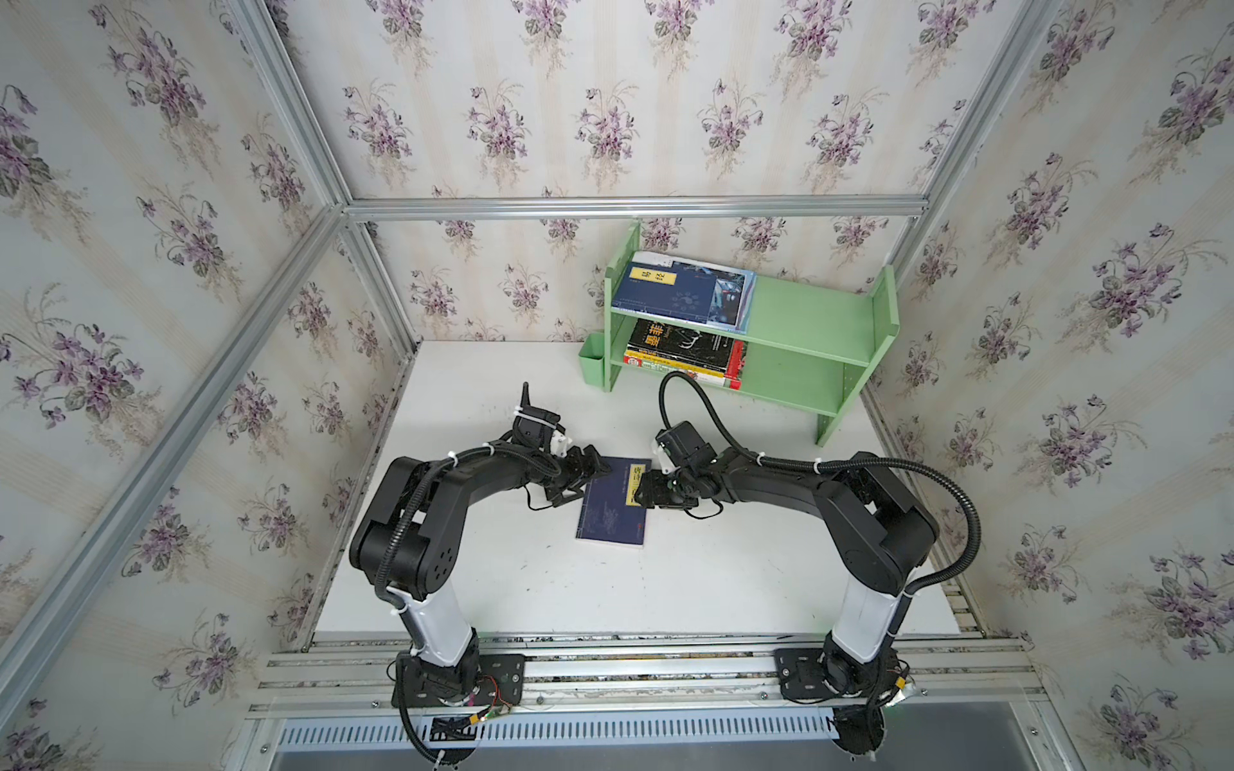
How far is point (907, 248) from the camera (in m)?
1.049
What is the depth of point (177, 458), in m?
0.569
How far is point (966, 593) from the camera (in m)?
0.886
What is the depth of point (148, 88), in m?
0.584
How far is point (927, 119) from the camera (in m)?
0.888
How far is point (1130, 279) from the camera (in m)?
0.637
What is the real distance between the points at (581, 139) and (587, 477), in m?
0.663
